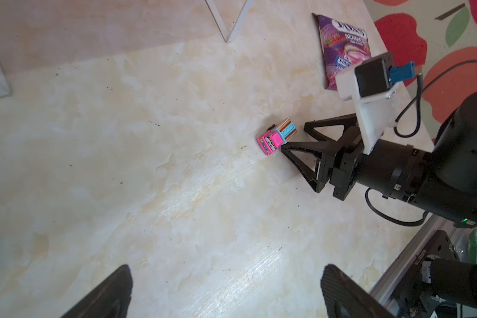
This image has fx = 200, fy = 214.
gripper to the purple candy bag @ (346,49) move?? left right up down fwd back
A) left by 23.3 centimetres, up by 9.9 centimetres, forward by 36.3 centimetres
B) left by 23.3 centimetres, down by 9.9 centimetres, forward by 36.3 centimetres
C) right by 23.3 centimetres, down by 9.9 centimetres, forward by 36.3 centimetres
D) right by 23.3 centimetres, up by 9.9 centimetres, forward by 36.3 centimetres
D)
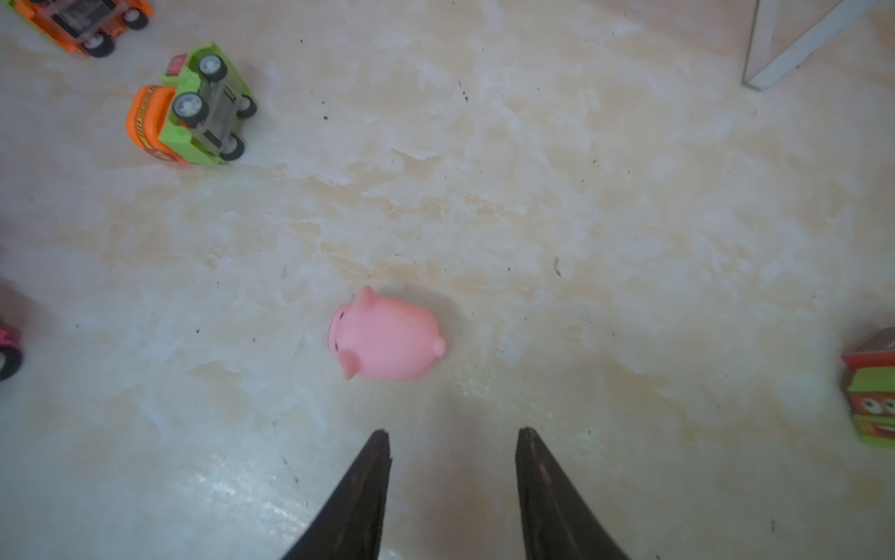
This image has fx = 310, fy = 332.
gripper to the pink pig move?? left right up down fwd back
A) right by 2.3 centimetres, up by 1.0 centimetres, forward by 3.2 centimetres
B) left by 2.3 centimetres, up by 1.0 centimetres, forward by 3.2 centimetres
B)
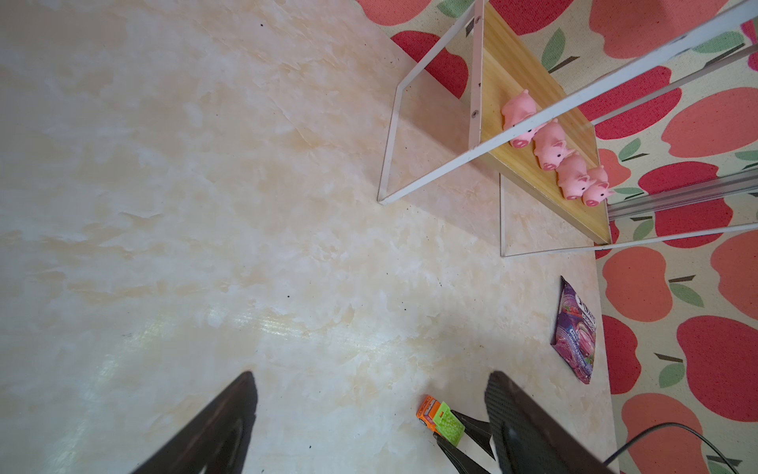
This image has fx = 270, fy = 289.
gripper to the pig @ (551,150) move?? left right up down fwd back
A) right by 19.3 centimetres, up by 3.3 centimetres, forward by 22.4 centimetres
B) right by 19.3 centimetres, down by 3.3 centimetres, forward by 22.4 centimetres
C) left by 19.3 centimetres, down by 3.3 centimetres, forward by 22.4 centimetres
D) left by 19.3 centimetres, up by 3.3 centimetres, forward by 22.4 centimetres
A)
